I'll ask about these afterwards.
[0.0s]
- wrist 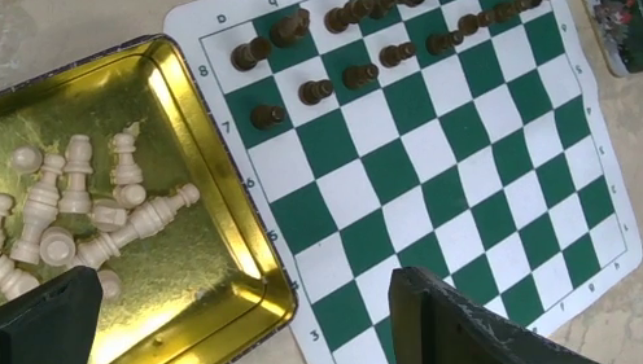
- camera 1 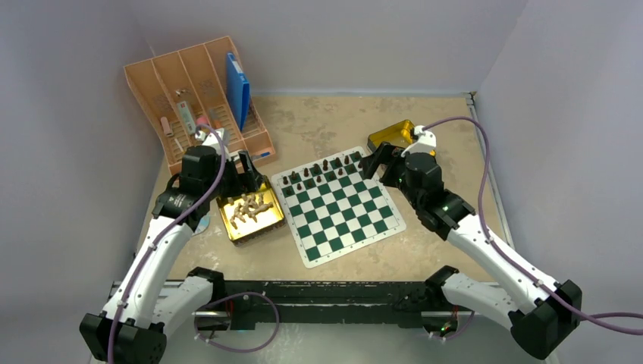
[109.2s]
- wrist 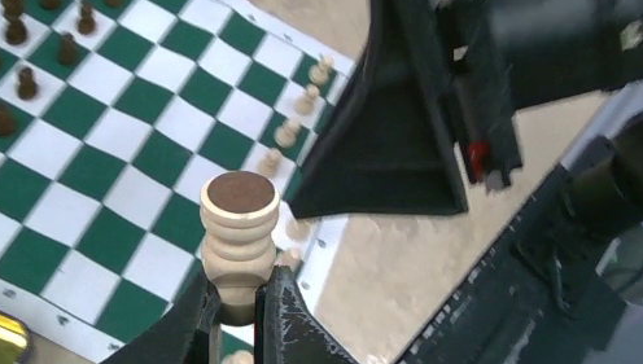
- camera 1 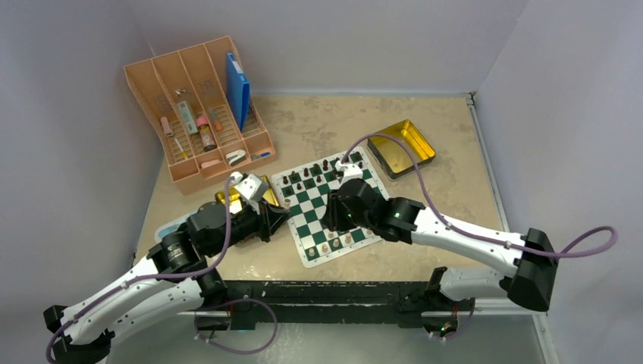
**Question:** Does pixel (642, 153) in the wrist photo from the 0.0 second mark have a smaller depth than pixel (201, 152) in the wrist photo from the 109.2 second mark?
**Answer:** No.

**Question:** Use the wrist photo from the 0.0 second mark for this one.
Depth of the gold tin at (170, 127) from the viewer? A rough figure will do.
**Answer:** 321 millimeters.

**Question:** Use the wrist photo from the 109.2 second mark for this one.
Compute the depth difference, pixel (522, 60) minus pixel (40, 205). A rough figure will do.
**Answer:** -162 millimeters.

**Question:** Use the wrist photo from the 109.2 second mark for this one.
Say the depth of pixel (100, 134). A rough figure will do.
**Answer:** 398 millimeters.

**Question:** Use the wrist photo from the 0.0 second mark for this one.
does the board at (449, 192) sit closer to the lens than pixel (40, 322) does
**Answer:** No.

